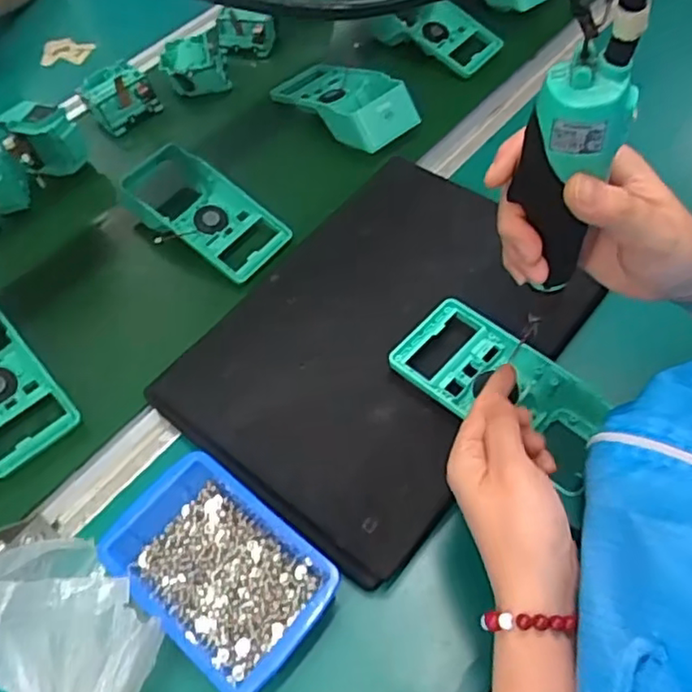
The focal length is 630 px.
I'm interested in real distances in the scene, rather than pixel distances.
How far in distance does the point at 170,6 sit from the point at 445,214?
0.667 meters

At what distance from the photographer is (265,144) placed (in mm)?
731

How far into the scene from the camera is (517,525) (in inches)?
12.80

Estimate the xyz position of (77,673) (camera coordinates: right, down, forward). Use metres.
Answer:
(-0.158, 0.193, 0.373)

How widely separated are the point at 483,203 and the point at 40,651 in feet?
1.638

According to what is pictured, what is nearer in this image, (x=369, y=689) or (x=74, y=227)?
(x=369, y=689)

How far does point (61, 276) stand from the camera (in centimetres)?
63.5

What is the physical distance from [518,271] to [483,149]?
0.381 m

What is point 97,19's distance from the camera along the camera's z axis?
1031mm

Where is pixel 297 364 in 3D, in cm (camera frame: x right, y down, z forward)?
(-4.1, 1.5, 53.1)

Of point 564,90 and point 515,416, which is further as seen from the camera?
point 515,416

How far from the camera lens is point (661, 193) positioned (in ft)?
1.093

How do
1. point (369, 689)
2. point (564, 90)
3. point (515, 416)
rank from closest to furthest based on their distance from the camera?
1. point (564, 90)
2. point (515, 416)
3. point (369, 689)

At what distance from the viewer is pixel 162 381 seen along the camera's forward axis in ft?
1.742

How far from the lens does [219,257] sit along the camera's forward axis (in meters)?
0.621

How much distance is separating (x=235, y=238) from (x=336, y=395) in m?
0.214

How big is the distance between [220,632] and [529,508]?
234mm

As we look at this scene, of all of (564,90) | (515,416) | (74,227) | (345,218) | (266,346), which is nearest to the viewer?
(564,90)

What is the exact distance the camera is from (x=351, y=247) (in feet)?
1.991

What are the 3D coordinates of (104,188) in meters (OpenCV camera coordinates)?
(-0.275, -0.179, 0.721)

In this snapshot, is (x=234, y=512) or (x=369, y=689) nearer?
(x=369, y=689)

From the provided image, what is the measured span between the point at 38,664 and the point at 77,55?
0.803 m

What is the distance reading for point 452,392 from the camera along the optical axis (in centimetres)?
48.9
